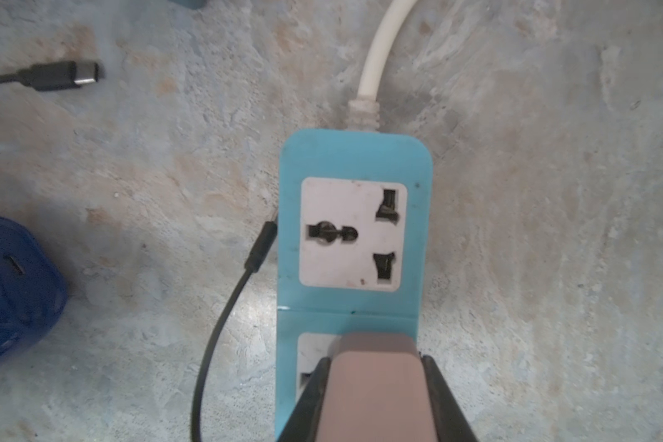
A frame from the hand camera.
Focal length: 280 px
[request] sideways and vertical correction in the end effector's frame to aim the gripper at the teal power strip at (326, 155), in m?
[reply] The sideways and vertical offset from the gripper's axis to the teal power strip at (326, 155) is 0.015 meters left and 0.063 meters up.
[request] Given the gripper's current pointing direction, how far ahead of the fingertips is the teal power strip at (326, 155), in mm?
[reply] The teal power strip at (326, 155) is 20 millimeters ahead.
